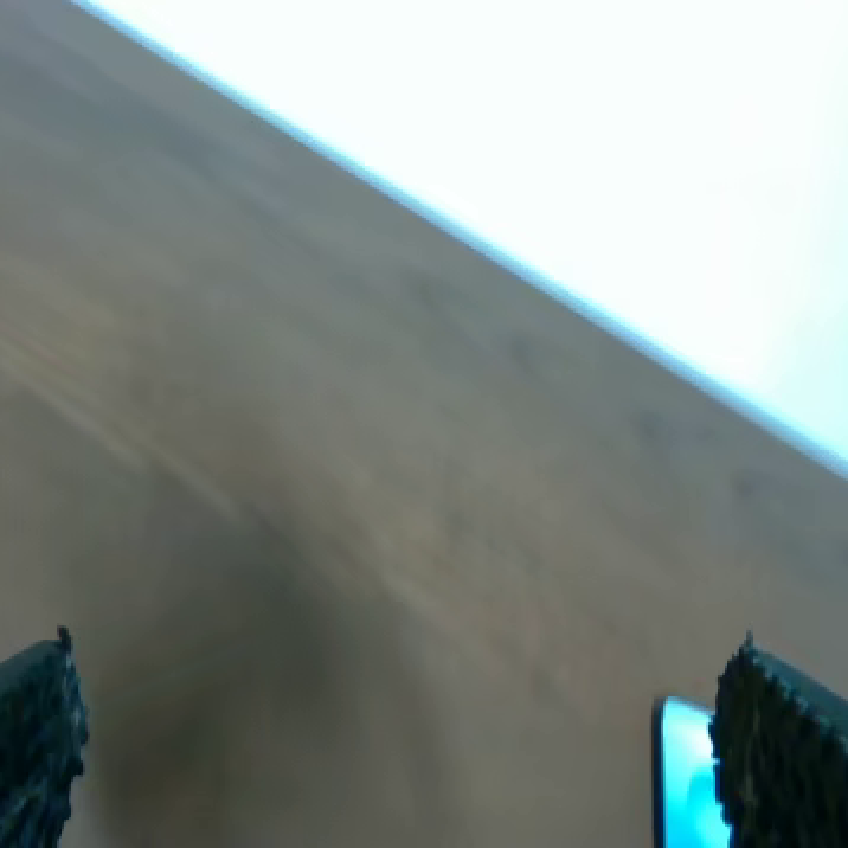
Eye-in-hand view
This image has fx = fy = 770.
What 3D move, in the hand's own frame, puts the fingertips on the phone @ (695,787) (centimetres)? Use a full sentence.
In the tool frame, the phone @ (695,787) is offset from the fingertips by 14.8cm to the right, 27.1cm down and 20.2cm forward.

